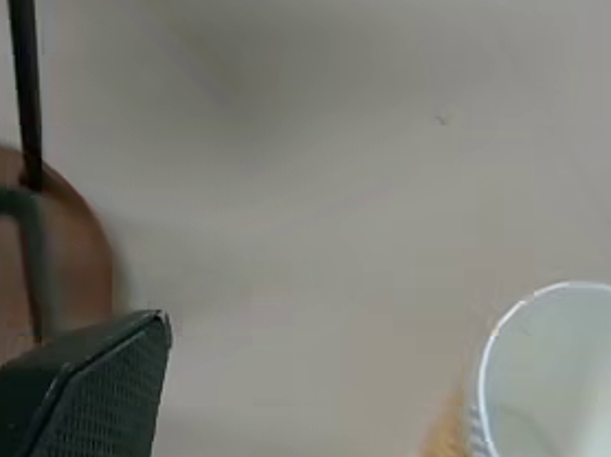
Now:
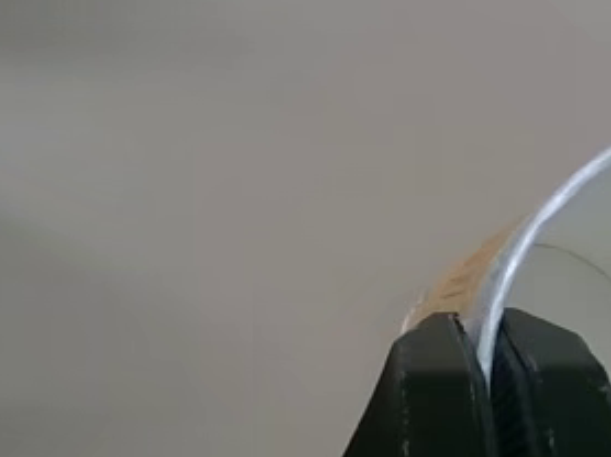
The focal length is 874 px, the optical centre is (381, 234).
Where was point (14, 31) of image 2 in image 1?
[168, 316]
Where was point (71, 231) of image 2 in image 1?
[234, 425]
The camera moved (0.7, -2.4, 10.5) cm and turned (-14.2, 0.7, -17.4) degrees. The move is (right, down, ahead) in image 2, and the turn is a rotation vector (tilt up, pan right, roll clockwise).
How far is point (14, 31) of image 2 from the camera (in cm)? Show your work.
Same point in image 1: (168, 316)
Lens distortion: small
Without the rotation = (168, 316) rotated by (14.2, -0.7, 17.4) degrees = (171, 30)
Parallax in x = 171 - 14 = 157 px
Pixels from centre = 171 - 381 = -210 px
Depth = (focal length * move right - pixels from centre * move ahead) / parallax = (874 * 0.7 - (-210) * 10.5) / 157 = (611.8 - (-2205)) / 157 = 2816.8 / 157 = 17.9 cm
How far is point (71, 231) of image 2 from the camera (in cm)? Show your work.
Same point in image 1: (234, 425)
Lens distortion: small
Without the rotation = (234, 425) rotated by (14.2, -0.7, 17.4) degrees = (208, 156)
Parallax in x = 208 - 71 = 137 px
Pixels from centre = 208 - 381 = -173 px
Depth = (focal length * move right - pixels from centre * move ahead) / parallax = (874 * 0.7 - (-173) * 10.5) / 137 = (611.8 - (-1816.5)) / 137 = 2428.3 / 137 = 17.7 cm
